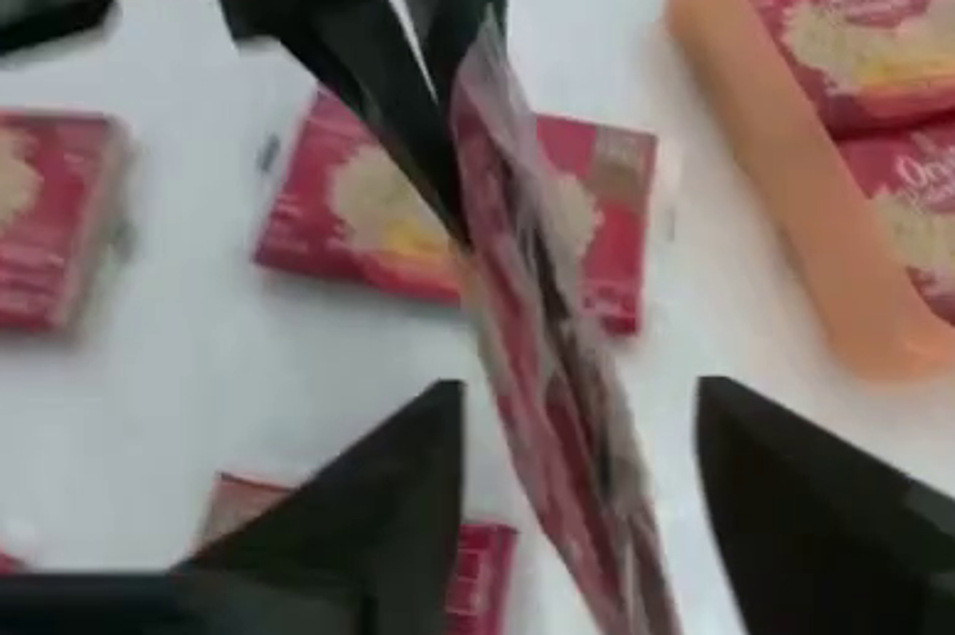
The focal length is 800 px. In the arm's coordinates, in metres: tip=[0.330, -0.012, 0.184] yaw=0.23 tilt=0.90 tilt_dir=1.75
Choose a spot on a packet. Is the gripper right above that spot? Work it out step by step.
Packet: at (909, 38)
Spot straight below the gripper: (498, 606)
Offset right in the picture ≈ 0.202 m
Offset up in the picture ≈ 0.266 m
Picture right, in the arm's axes = (cos(yaw), sin(yaw)) = (cos(0.23), sin(0.23)) = (0.974, 0.228)
Picture up, in the arm's axes = (-sin(yaw), cos(yaw)) = (-0.228, 0.974)
Move = offset right × picture right + offset up × picture up = 0.202 × (0.974, 0.228) + 0.266 × (-0.228, 0.974) = (0.136, 0.305) m
Target = tip + move = (0.330, -0.012) + (0.136, 0.305) = (0.466, 0.293) m
Length of the move = √(0.136² + 0.305²) = 0.334 m
Lined up (within 0.02 m)? 0.334 ≥ 0.02, so no
